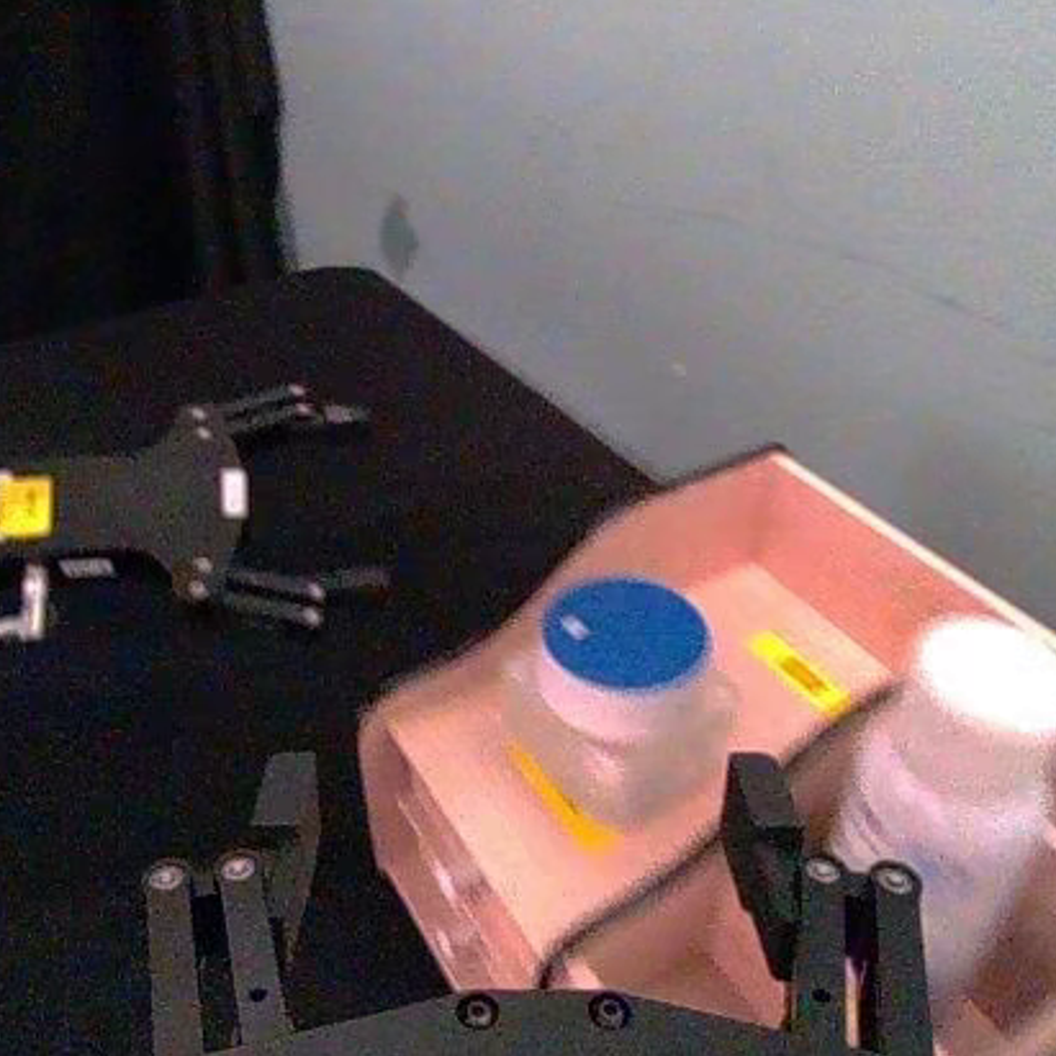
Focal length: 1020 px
> How far is the blue lid at (625, 633) from me, looking through this camera?
(1) 81.3 cm
(2) 131.4 cm
(3) 31.1 cm
(4) 50.3 cm
3
> How far is the bottle at (957, 766) from me, looking through this camera?
(1) 35.4 cm
(2) 22.4 cm
2
> Do you know how wide the blue lid at (625, 633) is?
(1) 5.0 cm
(2) 7.7 cm
1
